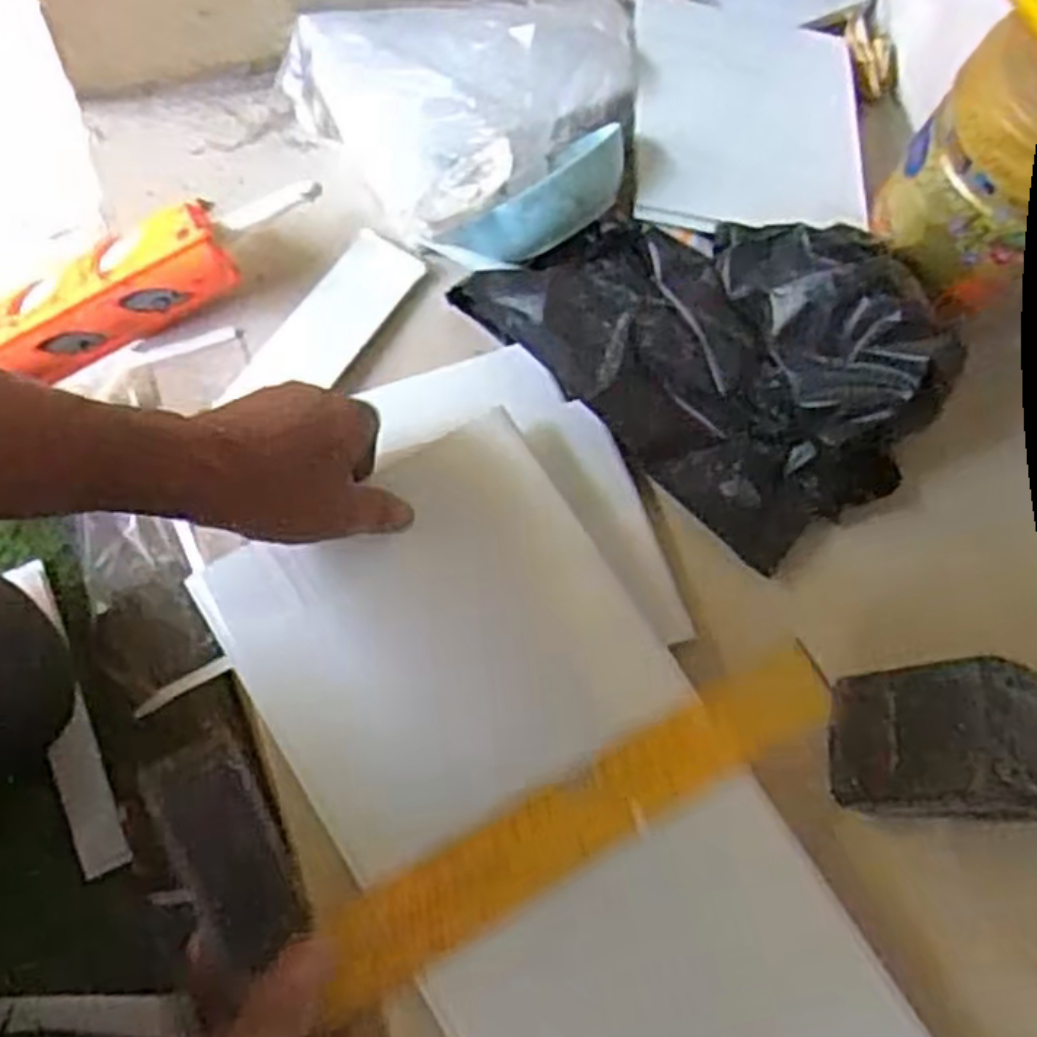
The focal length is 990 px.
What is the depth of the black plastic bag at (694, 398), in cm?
61.9
